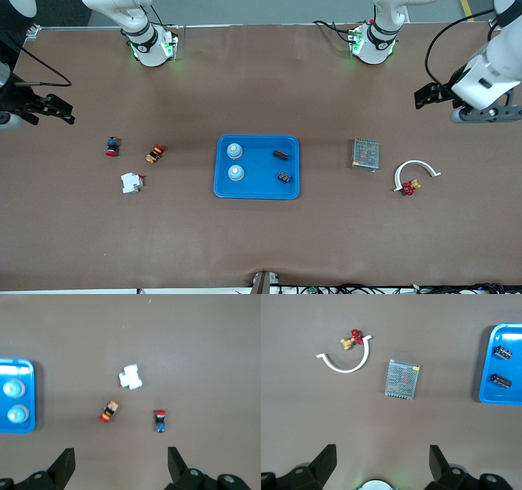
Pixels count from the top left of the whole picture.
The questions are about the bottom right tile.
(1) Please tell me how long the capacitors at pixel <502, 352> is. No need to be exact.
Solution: 53 mm
